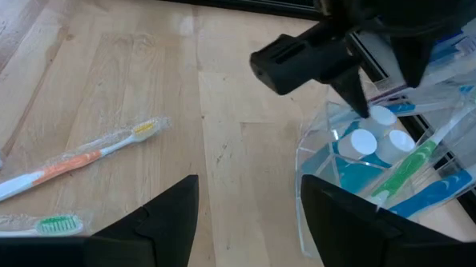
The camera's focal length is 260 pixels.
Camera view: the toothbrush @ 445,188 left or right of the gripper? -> Right.
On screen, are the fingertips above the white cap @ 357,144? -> Nope.
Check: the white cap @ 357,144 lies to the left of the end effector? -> Nope.
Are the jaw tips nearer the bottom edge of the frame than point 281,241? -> Nope.
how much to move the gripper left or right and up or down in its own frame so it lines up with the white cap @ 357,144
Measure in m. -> 0.098 metres right, 0.022 metres down.
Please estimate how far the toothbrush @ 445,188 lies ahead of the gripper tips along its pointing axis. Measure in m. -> 0.043 metres.
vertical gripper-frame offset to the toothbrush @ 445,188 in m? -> 0.028 metres down.
